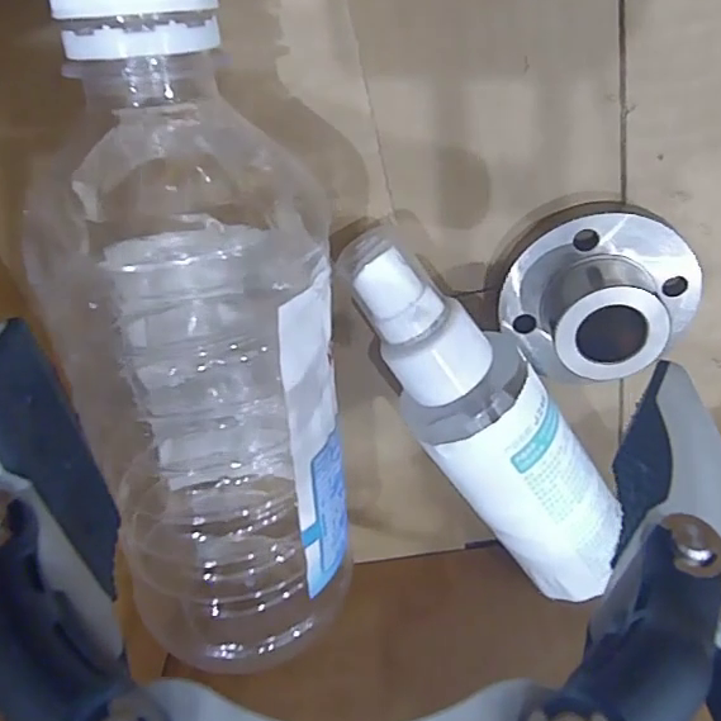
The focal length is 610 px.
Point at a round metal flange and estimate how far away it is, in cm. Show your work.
Position in the image: (597, 269)
Opposite edges: (525, 354), (677, 234)
Size in the image = √((677 − 525)² + (354 − 234)²) = 194 px
Actual size ≈ 5.1 cm
Depth = focal length × actual size / size in the image = 610 × 5.1 / 194 = 16.0 cm
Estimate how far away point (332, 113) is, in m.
0.152
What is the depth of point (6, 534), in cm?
8.0
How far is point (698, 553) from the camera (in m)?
0.083
